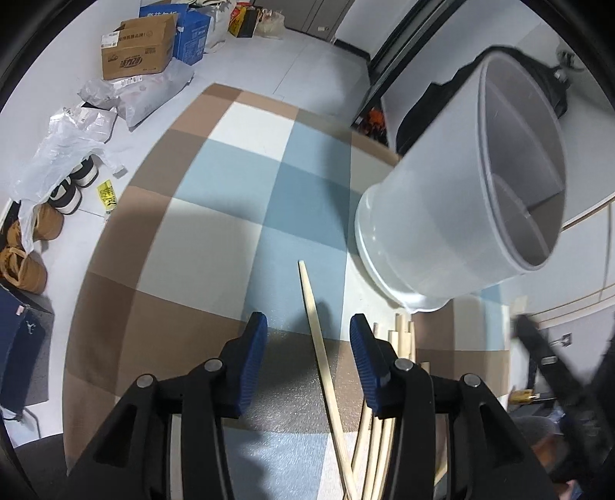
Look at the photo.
1. How far is pixel (406, 202) from me, looking through this camera?
About 4.8 inches from the camera.
2. Does pixel (489, 234) fall at a range of less than 6 inches from the camera?
yes
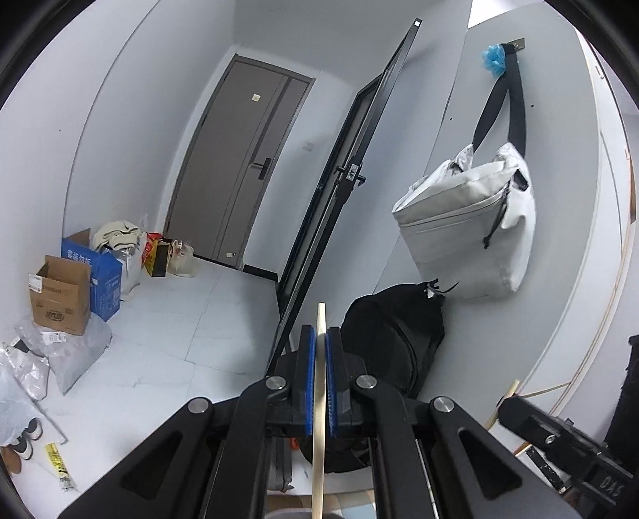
3. How far is pixel (190, 235) from me, looking through this camera?
About 84.2 inches from the camera.
4. Does pixel (435, 241) fall at a range of less than 30 inches from the camera?
yes
